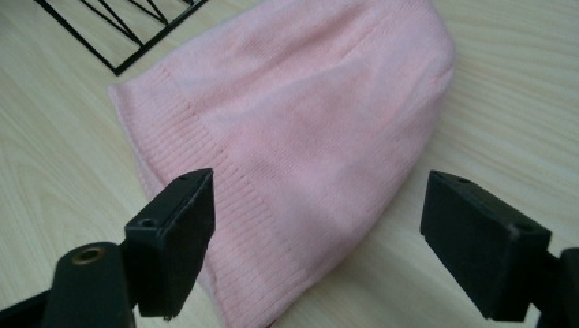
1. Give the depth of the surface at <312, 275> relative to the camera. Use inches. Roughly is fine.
5 in
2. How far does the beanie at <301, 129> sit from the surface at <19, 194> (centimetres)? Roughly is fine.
22 cm
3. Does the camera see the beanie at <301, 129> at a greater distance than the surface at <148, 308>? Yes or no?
yes
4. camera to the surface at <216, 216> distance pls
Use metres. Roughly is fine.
0.16 m
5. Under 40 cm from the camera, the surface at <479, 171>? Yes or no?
yes
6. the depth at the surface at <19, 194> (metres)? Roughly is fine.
0.23 m
